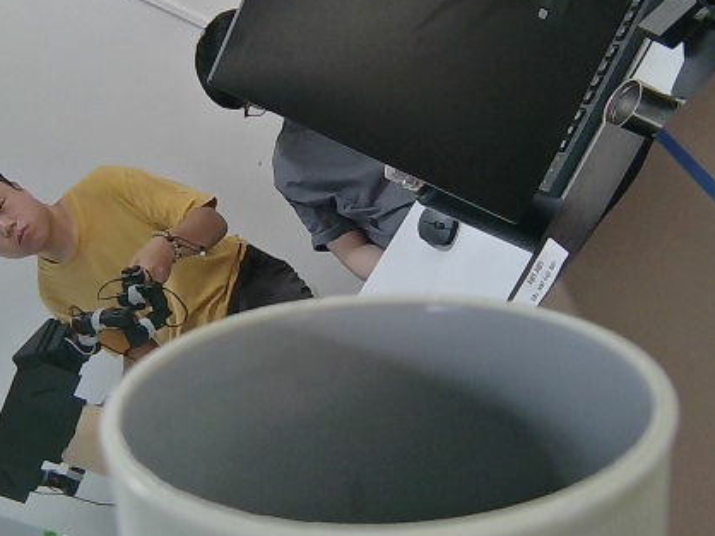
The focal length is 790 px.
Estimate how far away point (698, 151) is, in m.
0.587
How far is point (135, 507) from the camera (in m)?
0.096
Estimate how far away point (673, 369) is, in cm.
52.9
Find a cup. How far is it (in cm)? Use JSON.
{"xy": [356, 470], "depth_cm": 15.3}
